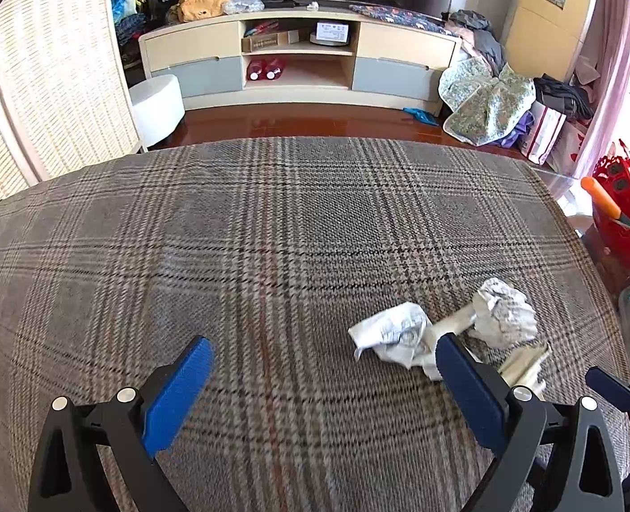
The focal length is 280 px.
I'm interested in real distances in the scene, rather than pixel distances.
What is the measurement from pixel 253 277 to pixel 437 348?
13.2 cm

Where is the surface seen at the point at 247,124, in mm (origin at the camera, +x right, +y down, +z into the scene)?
(-294, -569, 1071)

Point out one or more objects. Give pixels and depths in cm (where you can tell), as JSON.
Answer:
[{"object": "TV cabinet", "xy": [299, 57]}, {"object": "paper balls", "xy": [393, 334], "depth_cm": 15.1}, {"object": "white stool", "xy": [158, 106], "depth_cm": 81.0}, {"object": "wicker screen", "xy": [57, 83]}]

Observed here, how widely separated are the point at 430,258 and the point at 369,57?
3.866 ft

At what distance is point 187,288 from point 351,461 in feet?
0.516

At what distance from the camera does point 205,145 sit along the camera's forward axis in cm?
28.4

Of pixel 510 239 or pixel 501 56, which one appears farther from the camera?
pixel 501 56

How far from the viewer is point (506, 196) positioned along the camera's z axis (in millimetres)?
265

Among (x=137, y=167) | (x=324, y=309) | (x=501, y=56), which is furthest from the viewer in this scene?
(x=501, y=56)

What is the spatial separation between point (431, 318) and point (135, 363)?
0.208 m

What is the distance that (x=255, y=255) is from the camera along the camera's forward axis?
0.665ft

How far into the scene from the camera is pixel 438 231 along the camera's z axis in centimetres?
22.5

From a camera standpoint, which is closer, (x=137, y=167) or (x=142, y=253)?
(x=142, y=253)

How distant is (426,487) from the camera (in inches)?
4.40

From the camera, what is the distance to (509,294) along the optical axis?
0.484 ft

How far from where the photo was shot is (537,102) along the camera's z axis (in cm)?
88.2

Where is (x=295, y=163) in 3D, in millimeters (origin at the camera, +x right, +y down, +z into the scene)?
(-20, -93, 268)

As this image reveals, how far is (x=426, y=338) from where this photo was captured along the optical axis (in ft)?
0.517
